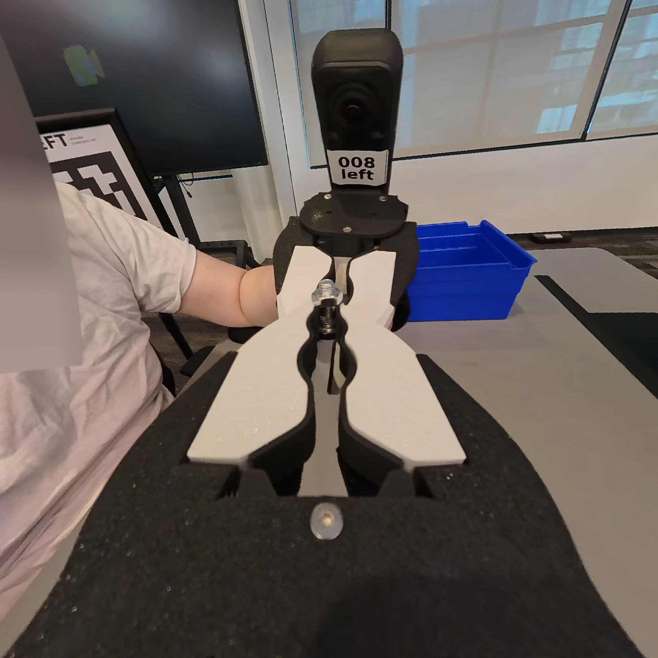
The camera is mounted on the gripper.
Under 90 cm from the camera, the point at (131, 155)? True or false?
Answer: True
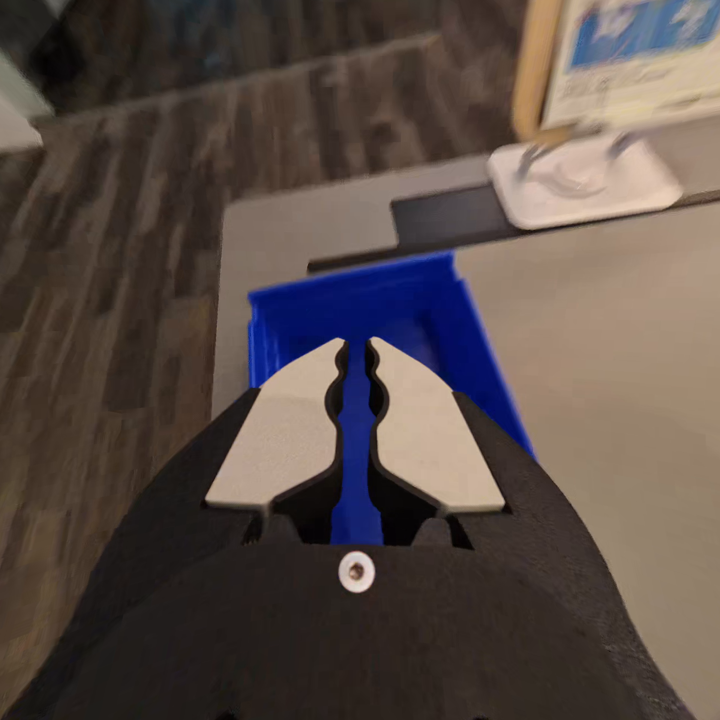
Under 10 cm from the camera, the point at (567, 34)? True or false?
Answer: False
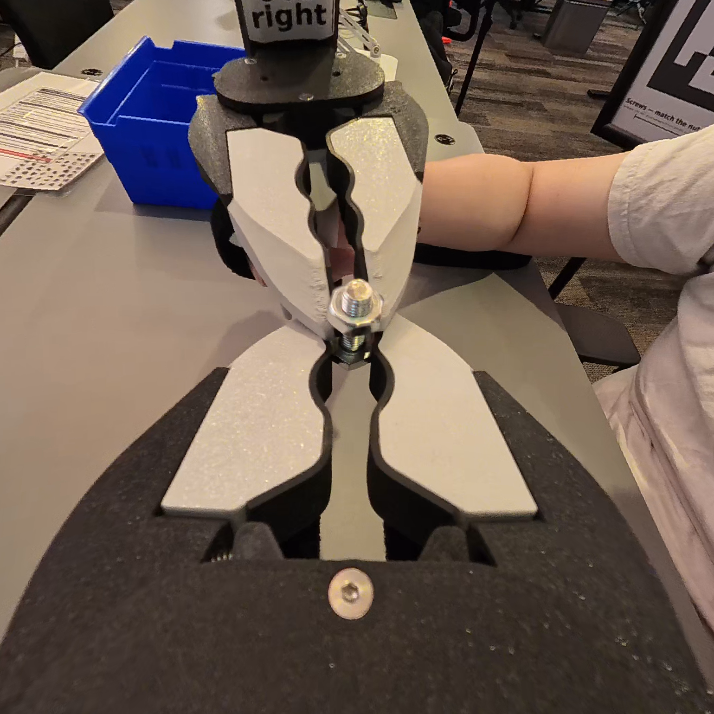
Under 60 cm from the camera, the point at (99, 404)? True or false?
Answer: True
